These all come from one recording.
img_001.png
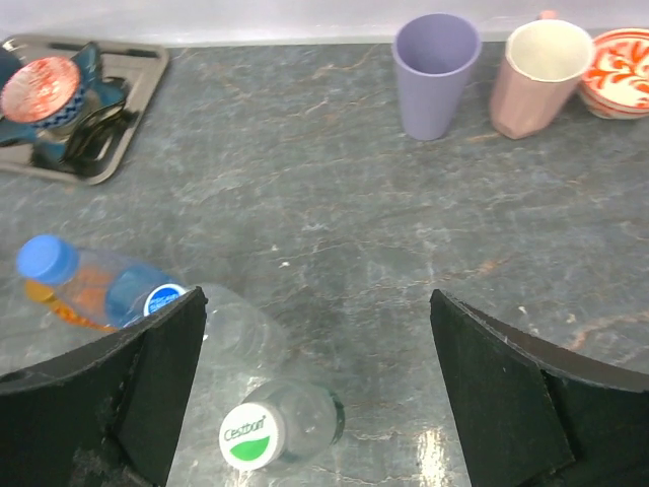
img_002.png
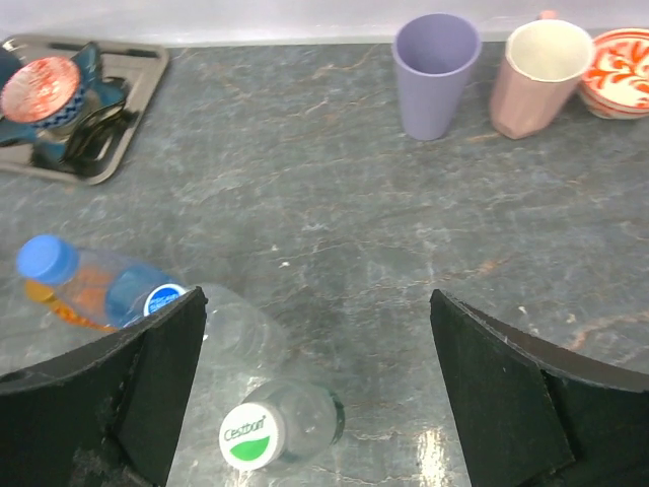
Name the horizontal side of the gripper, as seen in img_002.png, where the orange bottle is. Left.
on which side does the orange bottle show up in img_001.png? Left.
